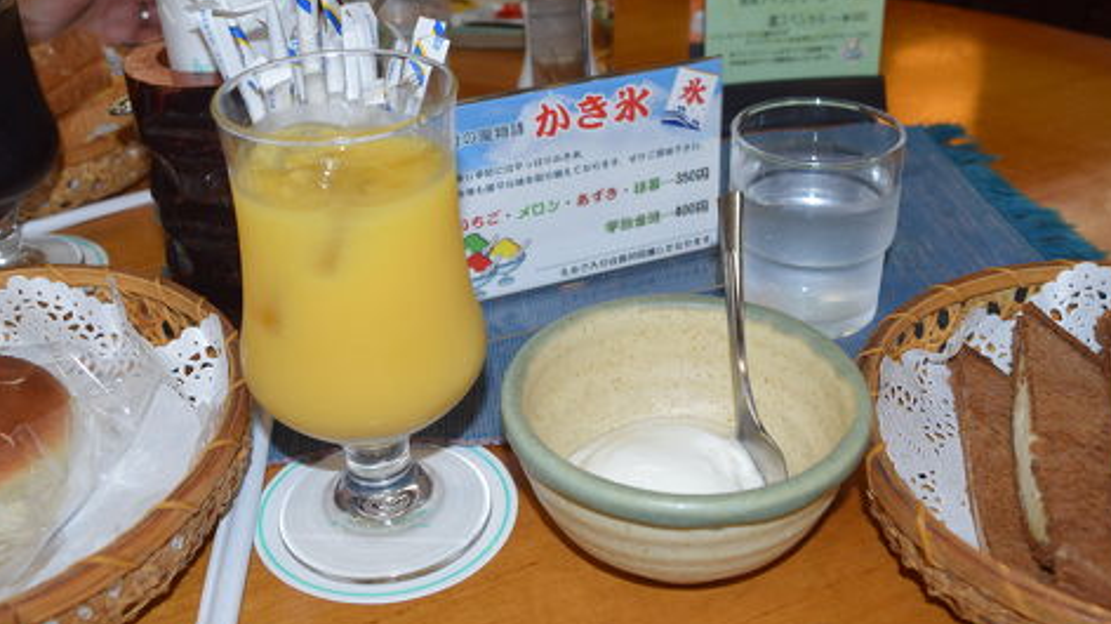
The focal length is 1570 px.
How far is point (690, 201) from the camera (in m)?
0.71
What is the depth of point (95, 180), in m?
0.79
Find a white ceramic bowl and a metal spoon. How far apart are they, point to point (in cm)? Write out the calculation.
White ceramic bowl: pixel (681, 382), depth ≈ 58.6 cm
Metal spoon: pixel (737, 347), depth ≈ 55.5 cm
Offset across the image ≈ 2.3 cm
Depth offset = 58.6 - 55.5 = 3.1 cm
Straight-line distance = √(offset across the image² + depth offset²) = √(2.3² + 3.1²) = 3.9 cm
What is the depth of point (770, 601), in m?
0.53
